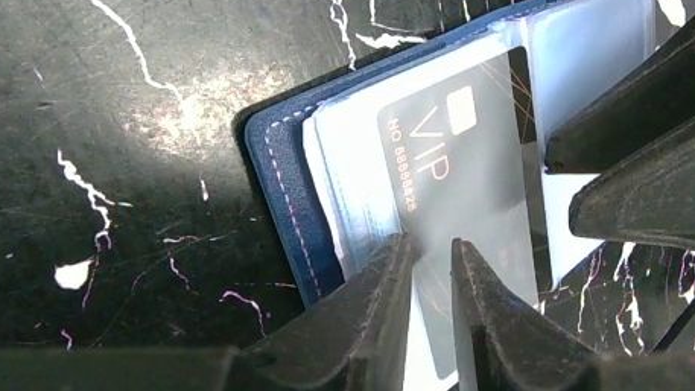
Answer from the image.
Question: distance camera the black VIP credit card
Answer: Roughly 0.157 m from the viewpoint.

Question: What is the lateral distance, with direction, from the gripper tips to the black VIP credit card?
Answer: About 0.008 m right, I think.

